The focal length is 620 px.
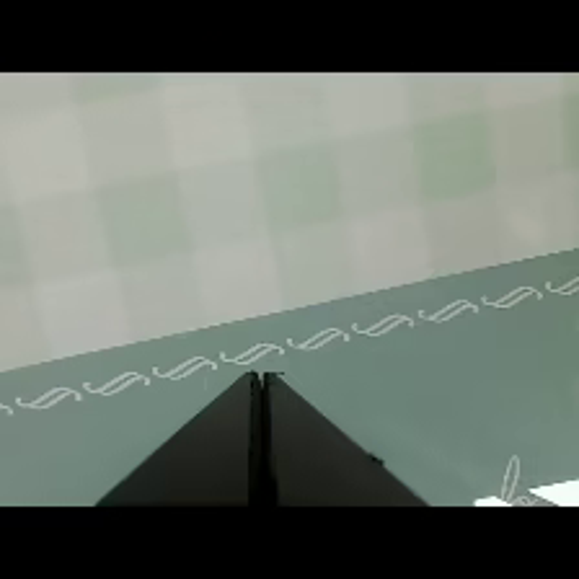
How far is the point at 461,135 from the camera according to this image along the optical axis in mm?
309

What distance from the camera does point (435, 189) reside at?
1.025ft

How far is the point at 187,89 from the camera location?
0.29 meters

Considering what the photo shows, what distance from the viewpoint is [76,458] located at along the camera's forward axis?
0.32 m

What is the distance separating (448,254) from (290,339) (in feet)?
0.30

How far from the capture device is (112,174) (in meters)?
0.30

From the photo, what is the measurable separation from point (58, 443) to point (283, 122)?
0.643ft

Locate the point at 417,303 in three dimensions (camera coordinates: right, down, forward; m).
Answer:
(0.076, 0.002, 0.321)

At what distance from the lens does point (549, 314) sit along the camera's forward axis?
0.33 meters

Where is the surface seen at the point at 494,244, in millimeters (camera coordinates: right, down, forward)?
(116, -29, 320)

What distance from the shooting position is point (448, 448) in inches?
13.15

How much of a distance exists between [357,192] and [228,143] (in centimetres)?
6.8

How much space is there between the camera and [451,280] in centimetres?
32.1

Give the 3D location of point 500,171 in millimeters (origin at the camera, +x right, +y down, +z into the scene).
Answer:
(116, -65, 314)

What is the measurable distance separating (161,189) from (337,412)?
0.14m

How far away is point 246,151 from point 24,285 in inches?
4.98

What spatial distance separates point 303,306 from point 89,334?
0.355ft

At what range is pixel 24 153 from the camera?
0.29 m
